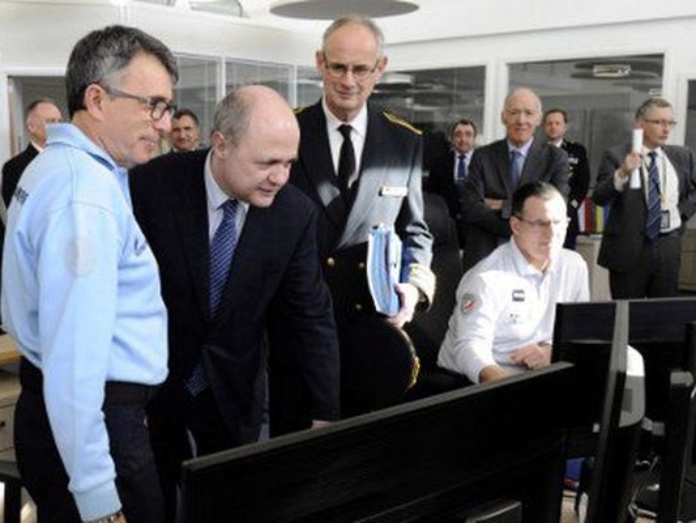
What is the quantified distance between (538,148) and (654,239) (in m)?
0.85

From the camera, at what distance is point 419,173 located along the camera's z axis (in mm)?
2230

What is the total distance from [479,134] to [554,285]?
616 centimetres

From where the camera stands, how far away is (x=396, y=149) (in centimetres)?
218

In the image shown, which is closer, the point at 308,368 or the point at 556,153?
the point at 308,368

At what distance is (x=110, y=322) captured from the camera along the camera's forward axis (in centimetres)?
124

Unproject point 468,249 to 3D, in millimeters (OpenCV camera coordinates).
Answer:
(639, -66, 4222)

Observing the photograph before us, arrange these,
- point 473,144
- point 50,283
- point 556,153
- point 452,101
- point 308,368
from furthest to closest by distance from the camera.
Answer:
point 452,101 > point 473,144 > point 556,153 > point 308,368 > point 50,283

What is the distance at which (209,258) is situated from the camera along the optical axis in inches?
66.0

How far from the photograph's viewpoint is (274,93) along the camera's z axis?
5.45 ft

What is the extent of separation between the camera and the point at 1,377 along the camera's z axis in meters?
2.71

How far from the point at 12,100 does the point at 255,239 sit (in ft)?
18.2

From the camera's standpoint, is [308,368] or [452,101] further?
[452,101]

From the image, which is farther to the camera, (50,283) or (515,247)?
(515,247)

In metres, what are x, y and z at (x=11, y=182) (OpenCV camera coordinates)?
(-1.83, -0.43, 4.31)

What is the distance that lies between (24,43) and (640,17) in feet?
17.3

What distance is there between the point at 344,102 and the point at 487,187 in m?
2.11

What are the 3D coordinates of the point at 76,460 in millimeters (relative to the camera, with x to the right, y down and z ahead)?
(-412, 302, 1202)

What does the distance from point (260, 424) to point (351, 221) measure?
1.90 ft

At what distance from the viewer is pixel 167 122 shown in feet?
4.65

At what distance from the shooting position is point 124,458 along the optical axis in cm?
133

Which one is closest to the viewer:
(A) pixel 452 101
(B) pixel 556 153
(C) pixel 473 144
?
(B) pixel 556 153

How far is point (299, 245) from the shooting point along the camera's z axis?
180cm
